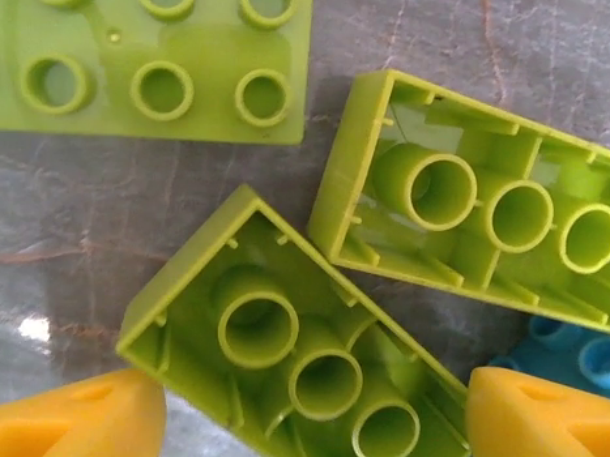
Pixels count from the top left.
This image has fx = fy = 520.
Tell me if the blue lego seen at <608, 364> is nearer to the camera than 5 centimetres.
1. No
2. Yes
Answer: 1. No
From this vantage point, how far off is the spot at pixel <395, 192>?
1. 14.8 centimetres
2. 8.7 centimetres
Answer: 2. 8.7 centimetres
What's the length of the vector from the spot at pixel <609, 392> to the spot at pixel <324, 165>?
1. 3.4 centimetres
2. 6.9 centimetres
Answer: 2. 6.9 centimetres
